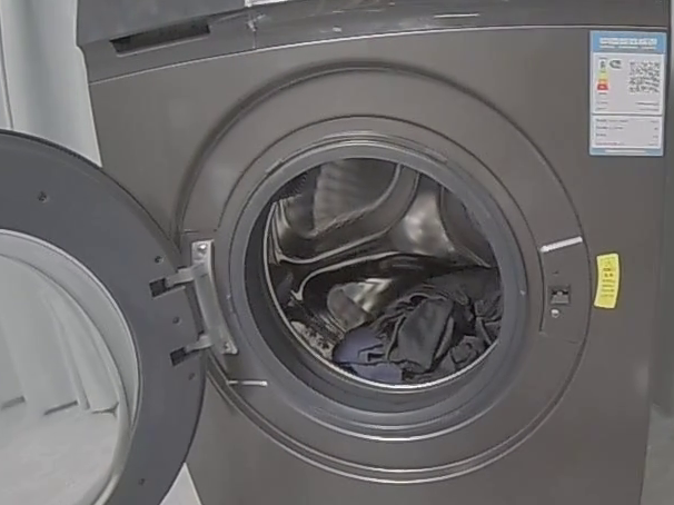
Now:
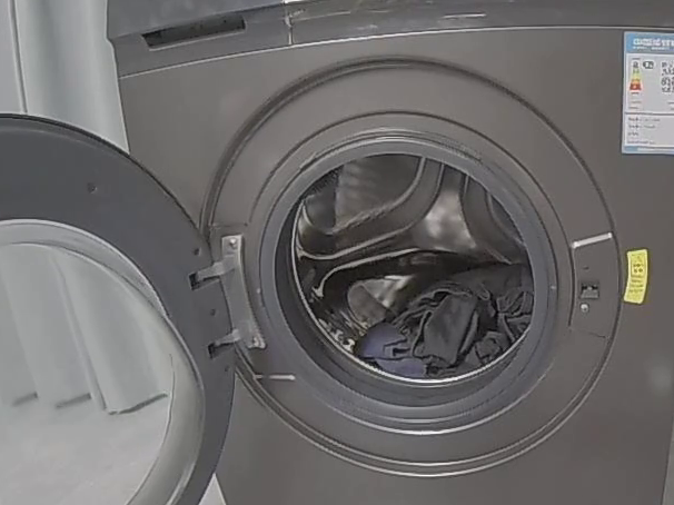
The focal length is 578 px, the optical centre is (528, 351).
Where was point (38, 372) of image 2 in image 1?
[25, 376]
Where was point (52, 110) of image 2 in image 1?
[32, 116]
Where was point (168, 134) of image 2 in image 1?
[135, 140]
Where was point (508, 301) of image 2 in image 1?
[486, 306]
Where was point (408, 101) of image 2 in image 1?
[373, 105]
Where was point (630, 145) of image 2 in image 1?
[597, 146]
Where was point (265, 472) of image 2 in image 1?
[240, 476]
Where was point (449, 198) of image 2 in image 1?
[427, 201]
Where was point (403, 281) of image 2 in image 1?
[383, 285]
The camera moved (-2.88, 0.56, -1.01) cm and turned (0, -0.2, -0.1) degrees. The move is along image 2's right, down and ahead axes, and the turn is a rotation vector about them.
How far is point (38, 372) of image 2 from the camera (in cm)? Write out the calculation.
Same point in image 1: (25, 376)
Lens distortion: too large to triangulate
Estimated depth ≈ 121.6 cm
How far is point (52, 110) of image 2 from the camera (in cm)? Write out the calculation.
Same point in image 1: (32, 116)
Lens distortion: too large to triangulate
Estimated depth ≈ 95.5 cm
